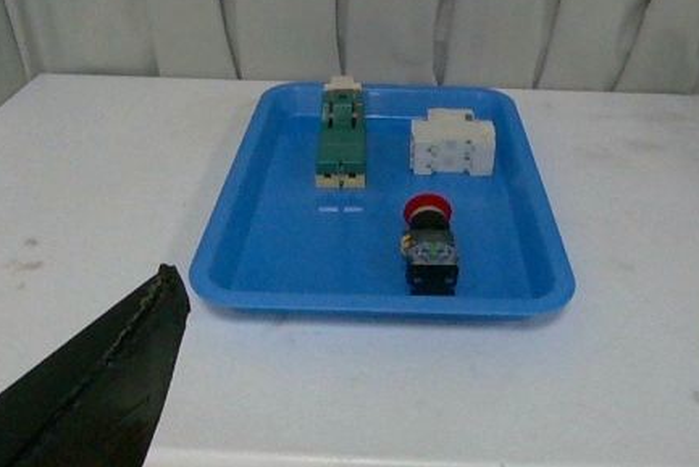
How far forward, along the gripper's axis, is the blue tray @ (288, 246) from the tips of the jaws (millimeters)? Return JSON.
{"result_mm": 323}
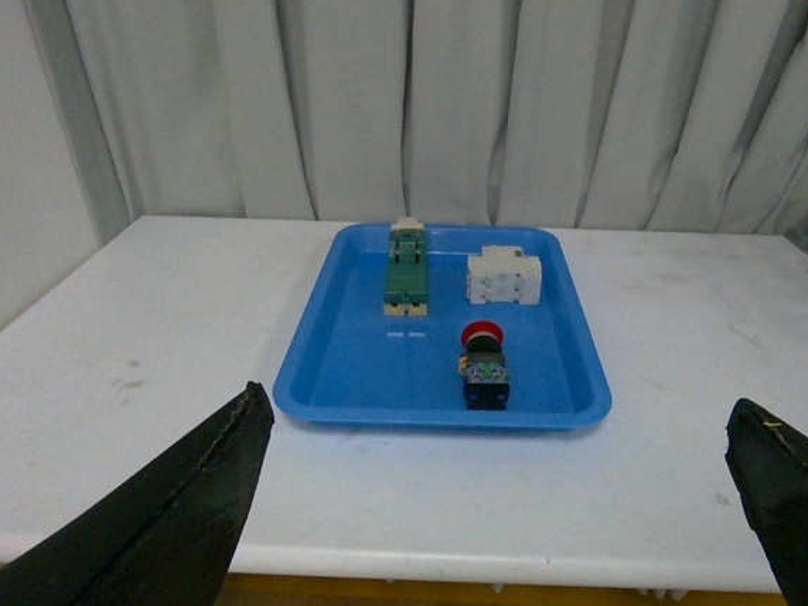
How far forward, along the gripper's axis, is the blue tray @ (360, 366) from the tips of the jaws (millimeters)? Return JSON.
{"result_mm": 323}
